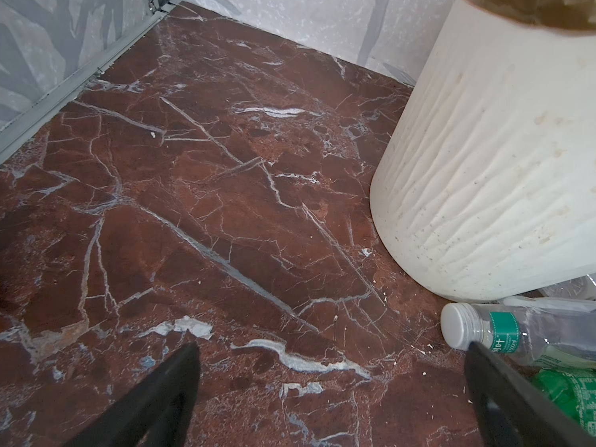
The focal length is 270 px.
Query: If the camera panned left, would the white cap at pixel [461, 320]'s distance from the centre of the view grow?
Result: Yes
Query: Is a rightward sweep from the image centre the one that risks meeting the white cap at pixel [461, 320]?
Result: Yes
